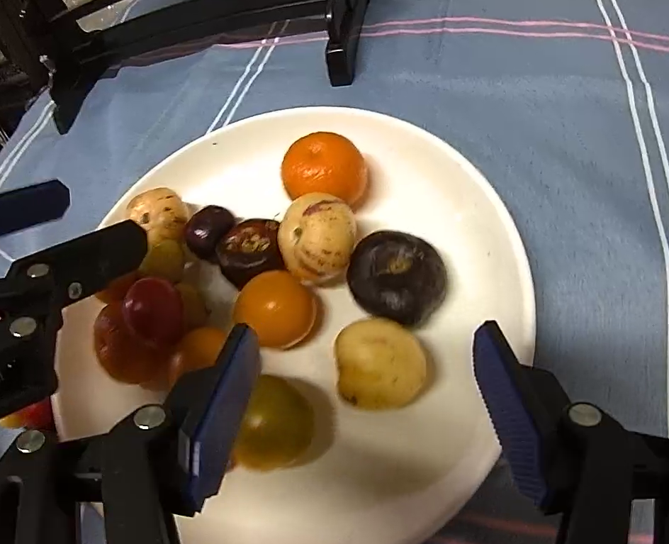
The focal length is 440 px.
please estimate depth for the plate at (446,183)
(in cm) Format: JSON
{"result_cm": 20.8}
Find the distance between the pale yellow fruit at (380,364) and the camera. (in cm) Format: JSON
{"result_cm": 16.1}
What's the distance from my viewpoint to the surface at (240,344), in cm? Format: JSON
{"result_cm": 10.4}
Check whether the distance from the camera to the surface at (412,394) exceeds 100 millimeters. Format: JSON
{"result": true}
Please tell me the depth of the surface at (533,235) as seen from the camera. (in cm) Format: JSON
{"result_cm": 19.9}
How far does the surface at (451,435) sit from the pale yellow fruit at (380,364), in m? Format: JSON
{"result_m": 0.043}
